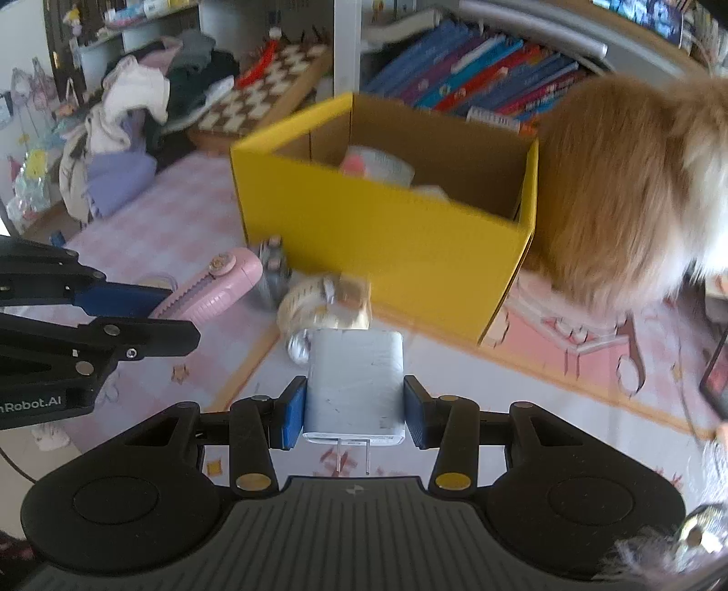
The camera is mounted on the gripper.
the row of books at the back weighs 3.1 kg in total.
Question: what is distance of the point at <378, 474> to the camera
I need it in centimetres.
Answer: Around 20.3 centimetres.

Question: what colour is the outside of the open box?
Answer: yellow

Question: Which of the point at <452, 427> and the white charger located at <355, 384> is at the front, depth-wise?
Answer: The point at <452, 427>.

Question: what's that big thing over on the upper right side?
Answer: it's something fluffy with tan and white fur.

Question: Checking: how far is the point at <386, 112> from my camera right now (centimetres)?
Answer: Around 37.2 centimetres.

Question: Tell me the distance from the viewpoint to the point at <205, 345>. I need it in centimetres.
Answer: Around 26.3 centimetres.

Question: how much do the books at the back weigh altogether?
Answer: 3.1 kg

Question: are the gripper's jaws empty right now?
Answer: no, they're holding a white square-ish thing with two thin prongs.

